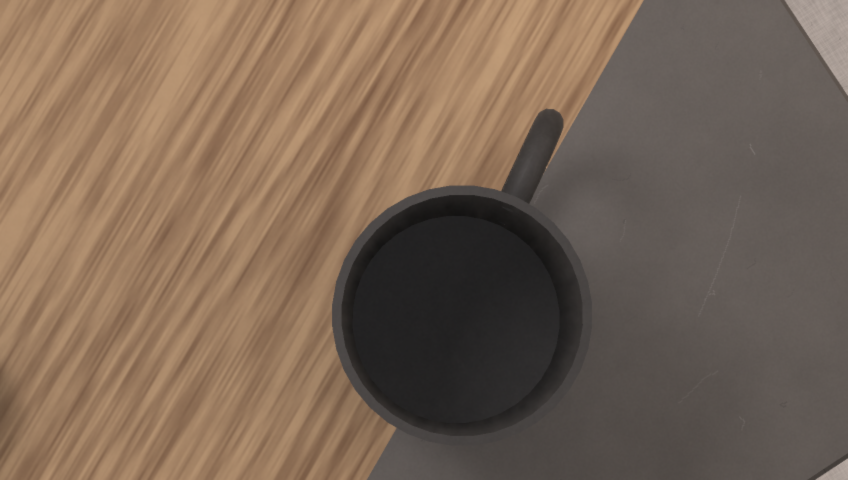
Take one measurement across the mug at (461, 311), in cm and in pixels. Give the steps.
Actual span ≈ 8.2 cm
Endpoints: (442, 187), (482, 443)
Apparent span = √((482 − 442)² + (443 − 187)²) = 259 px
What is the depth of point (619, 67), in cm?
73.0
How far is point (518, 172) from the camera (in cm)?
63.5
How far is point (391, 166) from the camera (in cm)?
72.8
